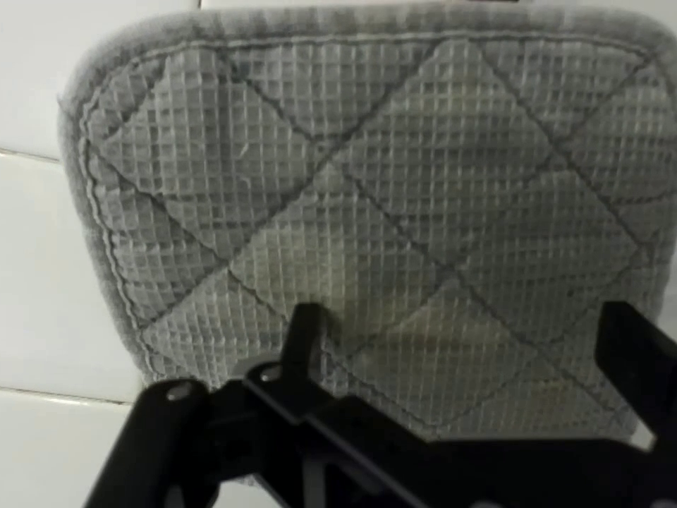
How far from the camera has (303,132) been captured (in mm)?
132

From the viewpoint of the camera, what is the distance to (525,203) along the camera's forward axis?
0.465 ft

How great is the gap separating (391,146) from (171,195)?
0.060 m

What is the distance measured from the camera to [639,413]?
13.1cm

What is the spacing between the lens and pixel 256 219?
14.4 cm

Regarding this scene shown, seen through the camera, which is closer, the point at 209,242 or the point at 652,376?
the point at 652,376

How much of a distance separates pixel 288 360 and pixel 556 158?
0.088 meters

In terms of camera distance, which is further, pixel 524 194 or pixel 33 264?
pixel 33 264

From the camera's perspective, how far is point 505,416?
17.7 cm

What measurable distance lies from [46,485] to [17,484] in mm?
13

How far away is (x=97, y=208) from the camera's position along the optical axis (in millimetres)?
144

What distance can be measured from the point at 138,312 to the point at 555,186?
5.04 inches

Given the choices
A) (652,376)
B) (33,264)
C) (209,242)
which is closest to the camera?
(652,376)

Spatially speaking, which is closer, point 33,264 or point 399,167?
point 399,167

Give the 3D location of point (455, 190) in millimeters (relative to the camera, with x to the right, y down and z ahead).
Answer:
(32, -17, 139)

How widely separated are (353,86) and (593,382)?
0.126 meters

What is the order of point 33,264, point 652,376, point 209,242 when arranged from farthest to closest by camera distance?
point 33,264 → point 209,242 → point 652,376

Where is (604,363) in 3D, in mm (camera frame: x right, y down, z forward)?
(80, 33, 151)

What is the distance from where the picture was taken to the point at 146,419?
101 millimetres

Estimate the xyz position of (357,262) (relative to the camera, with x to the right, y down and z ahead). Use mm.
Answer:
(6, 3, 148)

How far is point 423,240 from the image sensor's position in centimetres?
14.6

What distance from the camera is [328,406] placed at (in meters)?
0.096

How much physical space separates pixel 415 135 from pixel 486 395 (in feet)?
0.305
